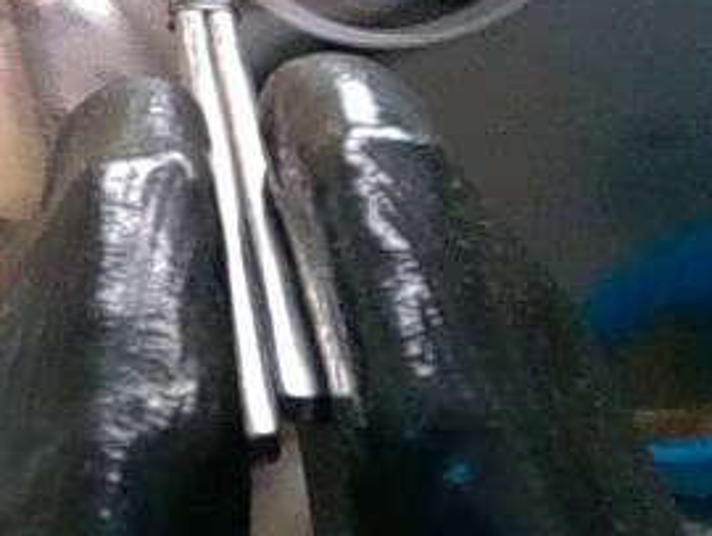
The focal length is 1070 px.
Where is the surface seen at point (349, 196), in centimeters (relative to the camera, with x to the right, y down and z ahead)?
(-0.1, -0.5, 7.1)

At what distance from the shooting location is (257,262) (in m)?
0.073

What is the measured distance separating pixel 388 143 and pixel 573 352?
0.019 meters

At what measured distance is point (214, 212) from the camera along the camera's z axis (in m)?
0.072

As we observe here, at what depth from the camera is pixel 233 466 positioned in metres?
0.062

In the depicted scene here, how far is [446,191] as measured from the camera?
74 mm

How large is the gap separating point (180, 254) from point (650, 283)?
20.95 inches

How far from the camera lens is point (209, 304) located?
0.064 meters

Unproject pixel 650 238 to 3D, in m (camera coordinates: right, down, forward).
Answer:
(0.161, -0.019, 0.622)

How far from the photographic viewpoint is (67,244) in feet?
0.214

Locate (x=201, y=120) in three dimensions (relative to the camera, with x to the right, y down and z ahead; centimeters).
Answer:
(-1.2, -1.2, 8.3)

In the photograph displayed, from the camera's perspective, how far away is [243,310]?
0.228ft

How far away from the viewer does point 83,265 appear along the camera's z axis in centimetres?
6.3

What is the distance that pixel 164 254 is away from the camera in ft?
0.212
